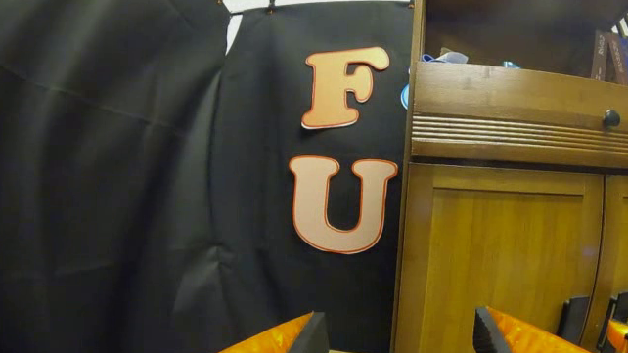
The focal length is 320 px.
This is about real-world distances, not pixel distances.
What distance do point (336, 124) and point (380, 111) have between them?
0.434 ft

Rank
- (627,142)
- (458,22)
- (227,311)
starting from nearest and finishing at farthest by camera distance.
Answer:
(627,142)
(458,22)
(227,311)

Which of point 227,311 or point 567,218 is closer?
point 567,218

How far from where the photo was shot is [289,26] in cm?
102.9

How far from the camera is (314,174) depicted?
2.923ft

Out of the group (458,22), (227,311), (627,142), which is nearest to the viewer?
(627,142)

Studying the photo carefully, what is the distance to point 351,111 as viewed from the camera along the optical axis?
0.871 meters

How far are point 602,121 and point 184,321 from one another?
105.2 centimetres

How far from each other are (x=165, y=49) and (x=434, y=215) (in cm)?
84.5

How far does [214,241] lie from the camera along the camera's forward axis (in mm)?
897

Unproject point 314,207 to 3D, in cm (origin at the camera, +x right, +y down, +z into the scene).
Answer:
(-0.1, 10.1, 88.9)

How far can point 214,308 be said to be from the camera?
2.759 feet

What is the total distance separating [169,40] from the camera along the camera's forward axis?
76.4 centimetres

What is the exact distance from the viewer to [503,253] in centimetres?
31.9

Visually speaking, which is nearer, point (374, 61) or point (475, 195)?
point (475, 195)

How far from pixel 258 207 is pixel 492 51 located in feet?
2.795

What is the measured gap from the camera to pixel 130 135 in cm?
66.5

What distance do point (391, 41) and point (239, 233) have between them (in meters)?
0.825

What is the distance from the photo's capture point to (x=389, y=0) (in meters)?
0.966

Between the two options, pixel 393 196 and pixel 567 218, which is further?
pixel 393 196

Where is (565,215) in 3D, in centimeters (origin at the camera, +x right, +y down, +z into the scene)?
(30.6, 5.9, 29.2)

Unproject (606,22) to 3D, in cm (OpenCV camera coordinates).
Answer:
(74.7, -49.1, 45.9)

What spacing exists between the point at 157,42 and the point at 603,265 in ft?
3.575
